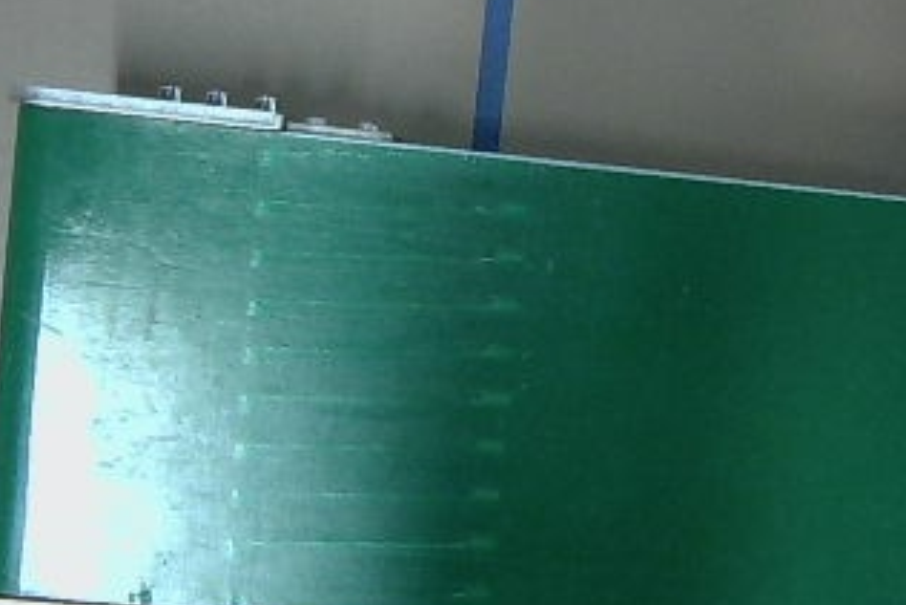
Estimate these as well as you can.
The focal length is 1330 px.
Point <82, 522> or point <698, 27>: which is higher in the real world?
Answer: point <82, 522>
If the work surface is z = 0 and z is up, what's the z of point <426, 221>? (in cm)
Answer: 6.8cm
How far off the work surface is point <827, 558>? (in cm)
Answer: 7.1cm
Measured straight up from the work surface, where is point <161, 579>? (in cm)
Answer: 7.0cm
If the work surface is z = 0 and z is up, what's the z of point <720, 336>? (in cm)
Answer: 6.9cm
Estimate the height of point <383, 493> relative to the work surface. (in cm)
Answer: 6.9cm
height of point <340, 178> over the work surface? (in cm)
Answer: 6.8cm
